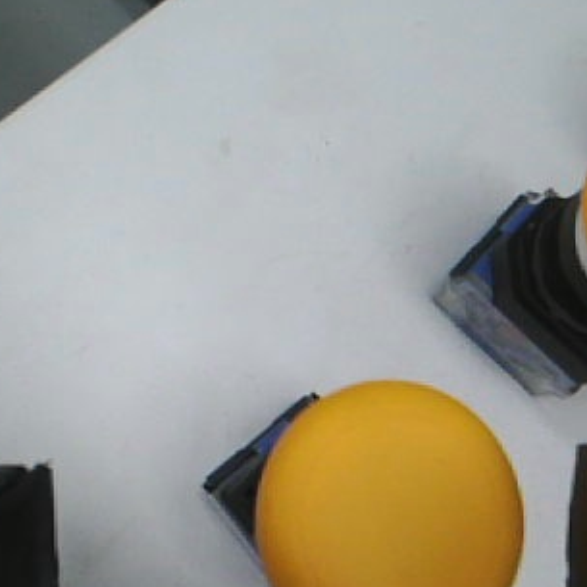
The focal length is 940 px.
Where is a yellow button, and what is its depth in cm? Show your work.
Position in the image: (389, 530)
Opposite edges: (256, 524), (522, 524)
Size in pixels = 522 - 256 = 266 px
Real size ≈ 3.8 cm
Depth = focal length · real size / size in pixels = 940 · 3.8 / 266 = 13.4 cm
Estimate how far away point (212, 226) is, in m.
0.21
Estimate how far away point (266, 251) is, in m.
0.21
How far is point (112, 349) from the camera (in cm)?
20.3
